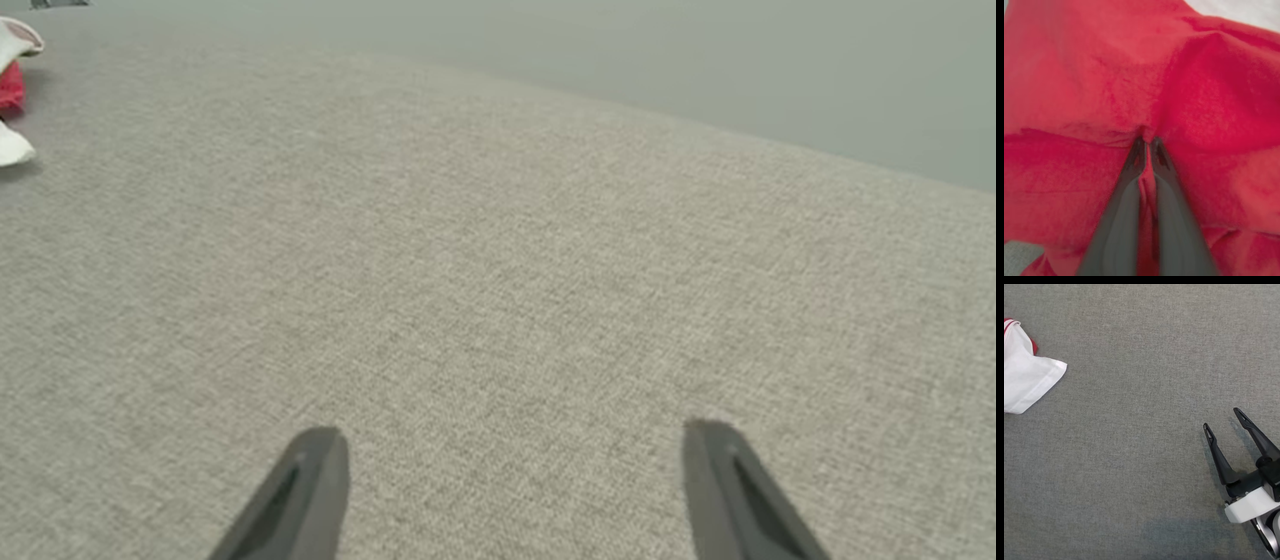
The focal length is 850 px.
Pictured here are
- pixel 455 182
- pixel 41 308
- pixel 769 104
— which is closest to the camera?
pixel 41 308

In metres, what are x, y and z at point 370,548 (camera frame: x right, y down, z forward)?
(-0.023, 0.049, 0.149)

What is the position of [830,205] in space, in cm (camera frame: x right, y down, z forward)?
(10.1, -2.2, 26.3)

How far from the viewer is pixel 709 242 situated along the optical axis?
9.56 inches

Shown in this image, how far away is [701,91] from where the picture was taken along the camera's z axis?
2.182 feet

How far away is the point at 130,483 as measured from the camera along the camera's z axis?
0.164m

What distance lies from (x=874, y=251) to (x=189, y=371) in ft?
0.604

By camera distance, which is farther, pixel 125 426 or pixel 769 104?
pixel 769 104

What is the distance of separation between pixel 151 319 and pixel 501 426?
3.81 inches

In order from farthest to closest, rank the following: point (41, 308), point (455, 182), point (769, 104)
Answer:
point (769, 104) → point (455, 182) → point (41, 308)

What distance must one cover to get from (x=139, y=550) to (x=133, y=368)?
57 millimetres

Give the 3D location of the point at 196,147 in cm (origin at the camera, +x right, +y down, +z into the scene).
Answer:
(-10.4, -4.5, 29.9)

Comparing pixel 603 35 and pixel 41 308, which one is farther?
pixel 603 35

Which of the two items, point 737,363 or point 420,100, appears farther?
point 420,100

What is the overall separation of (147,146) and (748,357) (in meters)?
0.219

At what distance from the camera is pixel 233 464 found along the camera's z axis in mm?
168

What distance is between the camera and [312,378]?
191 mm

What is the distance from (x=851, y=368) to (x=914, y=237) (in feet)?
0.236

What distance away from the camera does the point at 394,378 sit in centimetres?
19.1

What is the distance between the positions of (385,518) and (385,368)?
0.046m

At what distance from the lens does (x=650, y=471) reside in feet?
0.544

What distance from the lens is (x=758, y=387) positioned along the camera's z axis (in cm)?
18.8

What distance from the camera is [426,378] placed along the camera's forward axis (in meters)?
0.191
